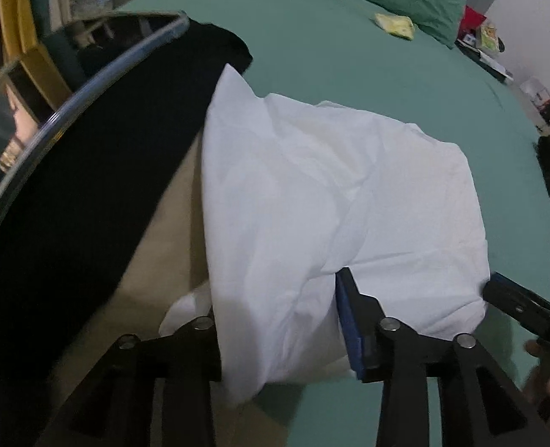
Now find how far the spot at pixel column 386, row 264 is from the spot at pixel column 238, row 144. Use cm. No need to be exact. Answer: 10 cm
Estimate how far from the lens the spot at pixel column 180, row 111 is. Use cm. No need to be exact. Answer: 12 cm
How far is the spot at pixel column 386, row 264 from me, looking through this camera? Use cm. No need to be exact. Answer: 13 cm
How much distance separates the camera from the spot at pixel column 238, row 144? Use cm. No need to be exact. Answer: 11 cm
